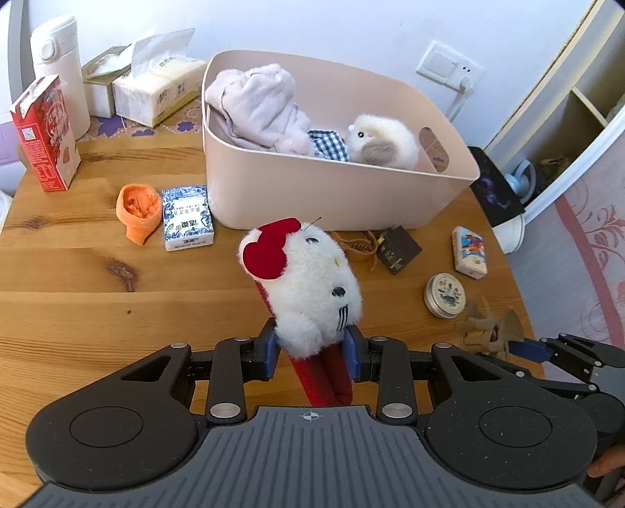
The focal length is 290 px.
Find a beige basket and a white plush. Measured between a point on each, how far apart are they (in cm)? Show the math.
Beige basket: at (254, 189), depth ≈ 22.9 cm
White plush: at (313, 318), depth ≈ 11.7 cm
Gap in the image plane ≈ 9.5 cm
Depth gap = 22.9 − 11.7 = 11.2 cm
Distance = √(gap in the image plane² + depth gap²) = √(9.5² + 11.2²) = 14.7 cm
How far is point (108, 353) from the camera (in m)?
0.197
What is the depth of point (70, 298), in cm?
20.2
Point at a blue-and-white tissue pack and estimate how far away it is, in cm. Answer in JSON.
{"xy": [187, 223], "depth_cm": 25.7}
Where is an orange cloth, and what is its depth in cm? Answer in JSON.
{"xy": [140, 205], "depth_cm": 26.2}
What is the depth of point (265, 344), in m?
0.105
